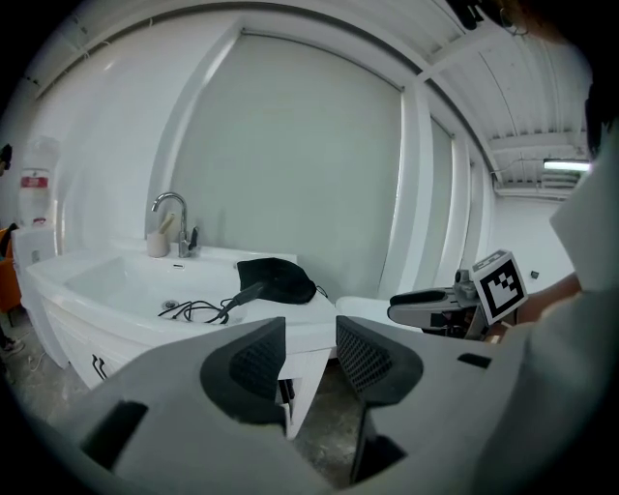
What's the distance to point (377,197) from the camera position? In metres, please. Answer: 1.023
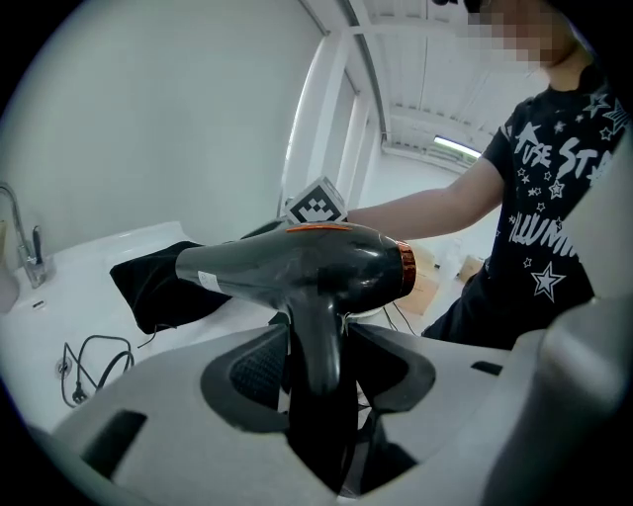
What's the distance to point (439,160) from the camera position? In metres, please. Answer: 2.701
